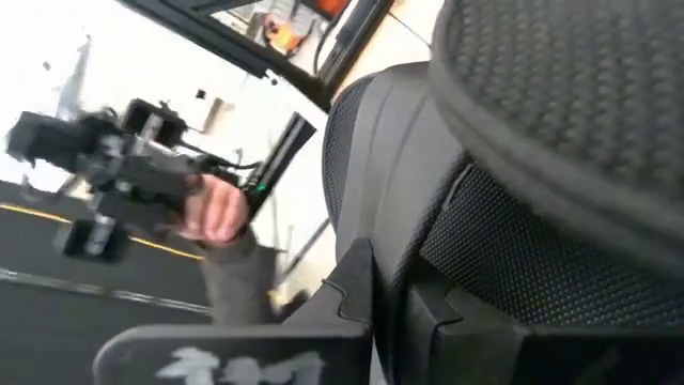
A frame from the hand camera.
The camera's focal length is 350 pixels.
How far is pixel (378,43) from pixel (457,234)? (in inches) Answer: Roughly 15.3 inches in a straight line.
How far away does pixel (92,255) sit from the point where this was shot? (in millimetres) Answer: 378 millimetres, roughly.
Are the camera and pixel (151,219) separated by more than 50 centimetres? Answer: nope
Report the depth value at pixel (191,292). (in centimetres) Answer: It's roughly 203.4 centimetres from the lens.
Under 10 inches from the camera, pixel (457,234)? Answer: yep
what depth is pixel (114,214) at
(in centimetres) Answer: 36.7 centimetres.
